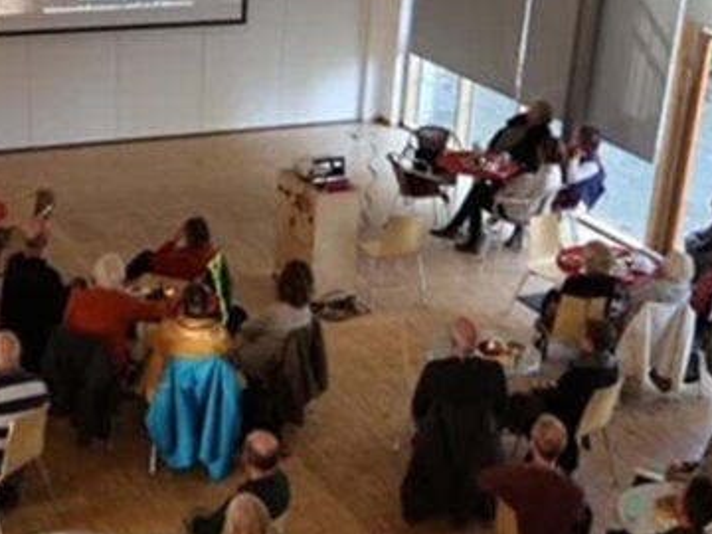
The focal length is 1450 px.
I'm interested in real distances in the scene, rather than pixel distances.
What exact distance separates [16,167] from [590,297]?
618cm

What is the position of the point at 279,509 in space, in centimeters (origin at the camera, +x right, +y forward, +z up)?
(-34, 649, -109)

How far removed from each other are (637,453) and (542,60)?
196 inches

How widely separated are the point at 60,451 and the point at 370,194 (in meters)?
5.49

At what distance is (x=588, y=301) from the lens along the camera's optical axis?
948 cm

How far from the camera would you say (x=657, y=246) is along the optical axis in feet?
40.8

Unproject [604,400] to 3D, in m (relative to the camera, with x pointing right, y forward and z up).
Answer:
(1.38, 8.11, -0.75)

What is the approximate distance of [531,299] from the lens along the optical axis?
37.4 ft

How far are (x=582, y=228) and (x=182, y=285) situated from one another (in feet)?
16.8

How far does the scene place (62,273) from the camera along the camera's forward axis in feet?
35.7

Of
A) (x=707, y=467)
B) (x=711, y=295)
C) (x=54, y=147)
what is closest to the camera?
(x=707, y=467)

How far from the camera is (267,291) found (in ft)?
36.0

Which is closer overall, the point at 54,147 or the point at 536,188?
the point at 536,188

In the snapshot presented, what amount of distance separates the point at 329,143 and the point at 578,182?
3629 mm

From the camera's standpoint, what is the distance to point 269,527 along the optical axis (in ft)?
19.8

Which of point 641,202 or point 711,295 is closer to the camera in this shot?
point 711,295

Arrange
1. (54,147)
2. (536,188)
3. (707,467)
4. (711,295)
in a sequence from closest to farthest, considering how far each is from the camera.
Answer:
1. (707,467)
2. (711,295)
3. (536,188)
4. (54,147)

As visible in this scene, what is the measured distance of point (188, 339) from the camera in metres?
7.98

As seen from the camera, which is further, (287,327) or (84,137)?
(84,137)

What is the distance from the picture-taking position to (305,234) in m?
10.8

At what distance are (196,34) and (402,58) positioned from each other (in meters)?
2.26

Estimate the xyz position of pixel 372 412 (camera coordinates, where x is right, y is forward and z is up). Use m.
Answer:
(0.11, 9.32, -0.94)

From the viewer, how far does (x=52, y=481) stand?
323 inches
